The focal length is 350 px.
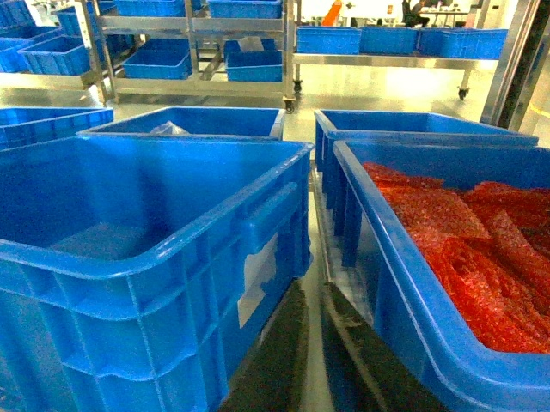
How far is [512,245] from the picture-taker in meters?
0.41

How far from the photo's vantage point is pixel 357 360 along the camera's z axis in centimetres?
6.9

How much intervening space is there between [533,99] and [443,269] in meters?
0.71

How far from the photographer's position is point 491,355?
13.8 centimetres

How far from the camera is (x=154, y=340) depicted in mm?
190

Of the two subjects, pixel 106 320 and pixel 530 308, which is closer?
pixel 106 320

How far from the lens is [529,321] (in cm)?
30.5

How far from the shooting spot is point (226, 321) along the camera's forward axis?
264 mm

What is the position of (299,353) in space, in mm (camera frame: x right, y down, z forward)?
(4, 29, 71)

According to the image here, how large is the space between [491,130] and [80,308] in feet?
2.58

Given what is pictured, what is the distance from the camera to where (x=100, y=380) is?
0.666 feet

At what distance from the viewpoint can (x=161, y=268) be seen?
183 mm

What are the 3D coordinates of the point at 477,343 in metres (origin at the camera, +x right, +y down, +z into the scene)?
(0.083, 0.055, 0.145)

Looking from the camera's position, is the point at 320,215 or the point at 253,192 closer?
the point at 253,192

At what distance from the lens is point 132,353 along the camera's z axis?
19.3 centimetres

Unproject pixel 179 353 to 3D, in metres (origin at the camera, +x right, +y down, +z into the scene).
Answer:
(-0.064, 0.088, 0.215)

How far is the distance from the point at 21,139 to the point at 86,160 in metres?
0.24

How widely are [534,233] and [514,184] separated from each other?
170 millimetres

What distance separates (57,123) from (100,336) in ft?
2.56

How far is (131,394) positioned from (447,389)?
0.590ft

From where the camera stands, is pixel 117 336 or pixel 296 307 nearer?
pixel 296 307

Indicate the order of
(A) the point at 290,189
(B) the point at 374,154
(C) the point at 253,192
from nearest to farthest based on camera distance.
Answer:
(C) the point at 253,192 < (A) the point at 290,189 < (B) the point at 374,154

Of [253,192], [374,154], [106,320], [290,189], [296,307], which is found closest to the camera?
[296,307]
